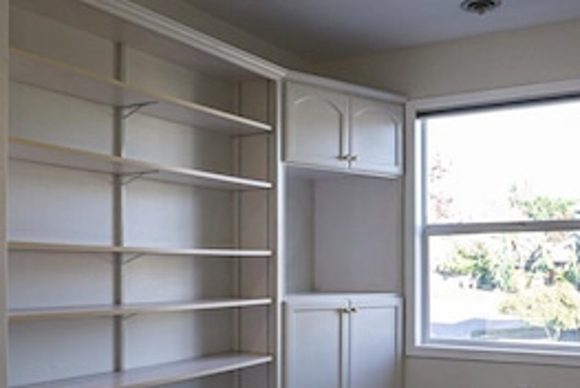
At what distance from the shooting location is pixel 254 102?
4.40 metres

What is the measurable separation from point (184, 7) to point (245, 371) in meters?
2.11

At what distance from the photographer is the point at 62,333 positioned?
326cm

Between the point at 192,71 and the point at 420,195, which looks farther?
the point at 420,195

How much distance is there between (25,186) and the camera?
316cm

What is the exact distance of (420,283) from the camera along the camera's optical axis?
487 cm

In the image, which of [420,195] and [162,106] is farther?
[420,195]

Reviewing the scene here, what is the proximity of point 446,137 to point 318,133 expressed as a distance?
0.95m

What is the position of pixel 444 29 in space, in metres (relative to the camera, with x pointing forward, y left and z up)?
(4.68, -0.95, 1.00)

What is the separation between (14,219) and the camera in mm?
3101

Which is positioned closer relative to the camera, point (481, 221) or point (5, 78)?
point (5, 78)

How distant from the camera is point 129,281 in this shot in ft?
12.0

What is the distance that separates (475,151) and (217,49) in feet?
6.26

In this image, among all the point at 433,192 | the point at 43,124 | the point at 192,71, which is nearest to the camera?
the point at 43,124

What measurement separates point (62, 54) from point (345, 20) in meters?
1.83

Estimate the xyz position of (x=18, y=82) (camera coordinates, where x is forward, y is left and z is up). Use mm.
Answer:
(3163, 1144, 461)

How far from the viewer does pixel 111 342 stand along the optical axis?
353cm

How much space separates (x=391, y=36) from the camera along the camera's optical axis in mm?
4821

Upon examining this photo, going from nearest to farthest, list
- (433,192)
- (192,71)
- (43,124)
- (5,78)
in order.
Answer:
(5,78), (43,124), (192,71), (433,192)

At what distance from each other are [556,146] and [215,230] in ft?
6.98

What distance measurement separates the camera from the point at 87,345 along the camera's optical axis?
3.39 metres

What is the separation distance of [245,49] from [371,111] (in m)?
0.89

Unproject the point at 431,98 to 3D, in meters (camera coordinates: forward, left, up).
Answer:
(4.92, -0.92, 0.61)
